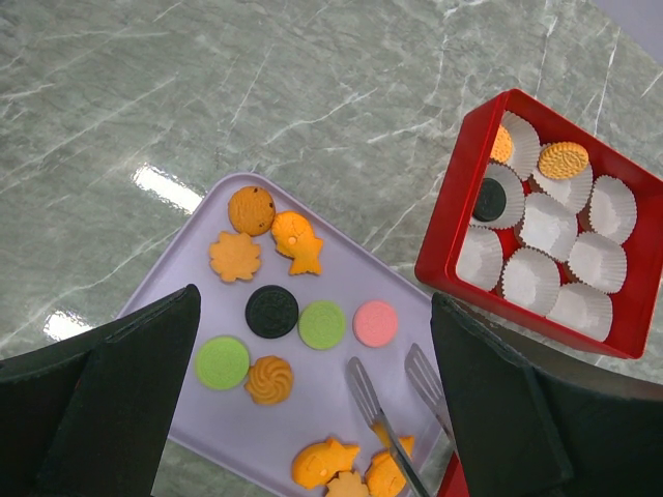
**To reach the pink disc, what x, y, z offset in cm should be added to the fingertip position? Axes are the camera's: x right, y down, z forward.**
(5.0, 4.6, 23.5)

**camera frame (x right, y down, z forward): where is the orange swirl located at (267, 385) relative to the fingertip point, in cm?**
(-4.7, 9.6, 19.3)

